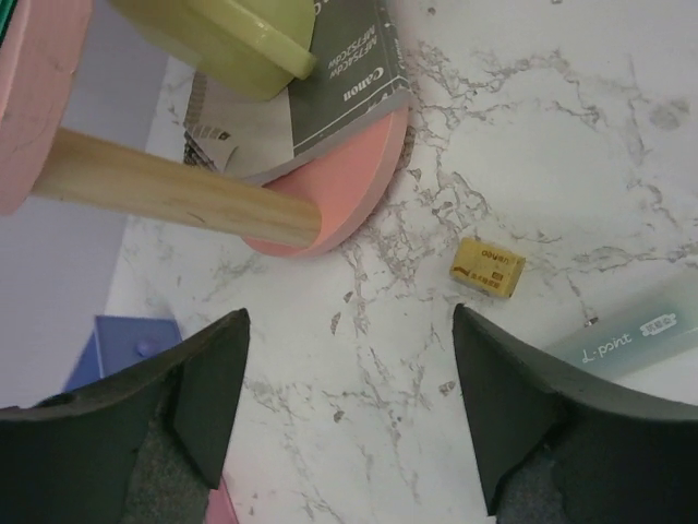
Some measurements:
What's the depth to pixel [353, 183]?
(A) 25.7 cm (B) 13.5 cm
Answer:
(A)
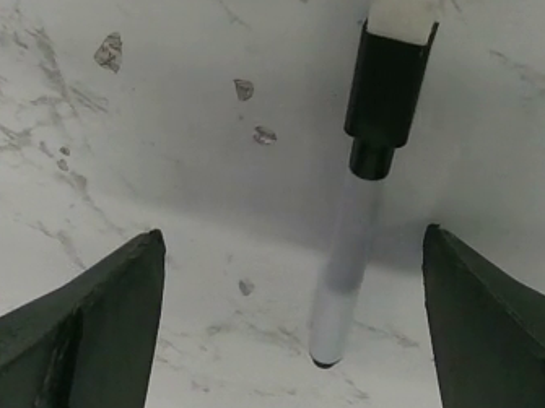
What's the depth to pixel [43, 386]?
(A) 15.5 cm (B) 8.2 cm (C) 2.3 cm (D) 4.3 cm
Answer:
(B)
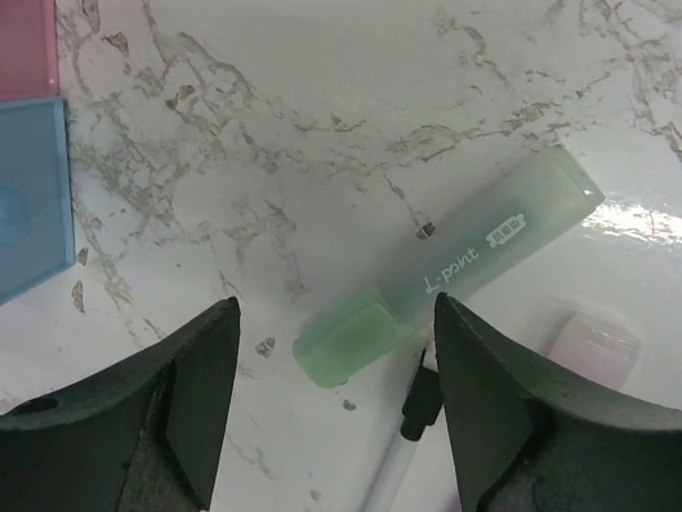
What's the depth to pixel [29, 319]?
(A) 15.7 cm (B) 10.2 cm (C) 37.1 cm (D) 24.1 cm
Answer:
(D)
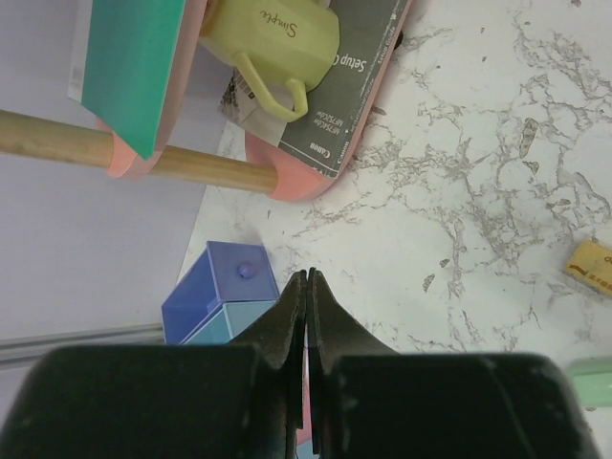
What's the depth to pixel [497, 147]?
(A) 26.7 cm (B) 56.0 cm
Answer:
(A)
